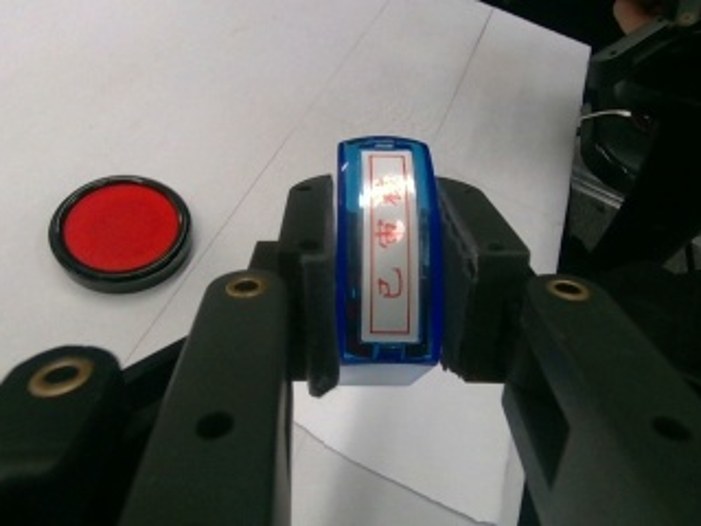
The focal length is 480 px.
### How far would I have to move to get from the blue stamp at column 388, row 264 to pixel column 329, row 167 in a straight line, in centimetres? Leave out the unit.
22.6

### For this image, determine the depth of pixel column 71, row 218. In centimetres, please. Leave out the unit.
24.2

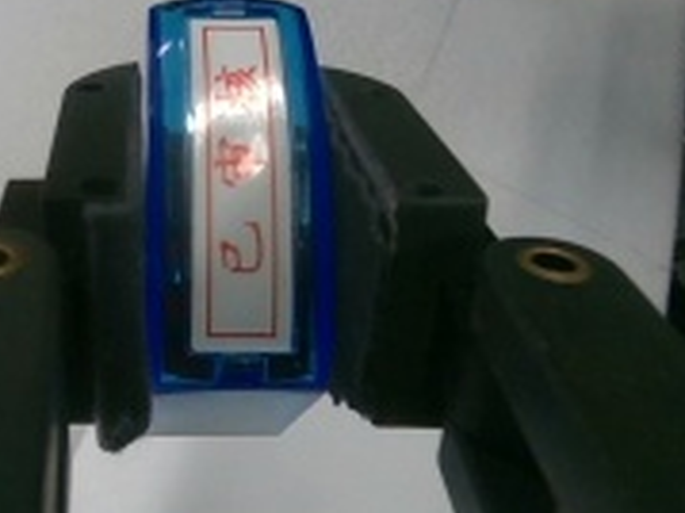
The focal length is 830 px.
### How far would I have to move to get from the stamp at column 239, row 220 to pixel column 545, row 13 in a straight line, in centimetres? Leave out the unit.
32.1

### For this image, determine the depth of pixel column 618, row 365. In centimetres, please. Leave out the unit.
6.9

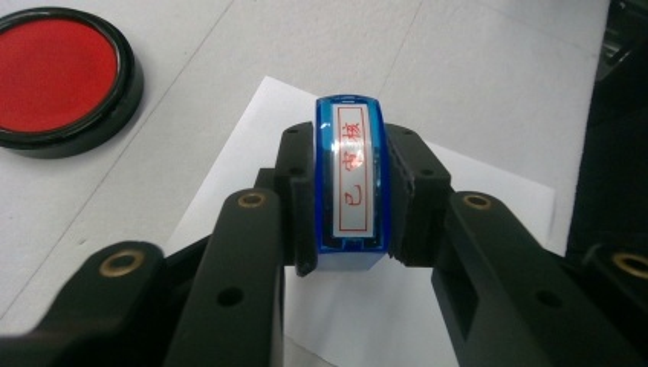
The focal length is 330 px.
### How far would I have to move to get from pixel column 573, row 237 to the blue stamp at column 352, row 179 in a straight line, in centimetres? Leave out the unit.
13.4

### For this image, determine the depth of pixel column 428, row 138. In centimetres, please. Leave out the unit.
16.2

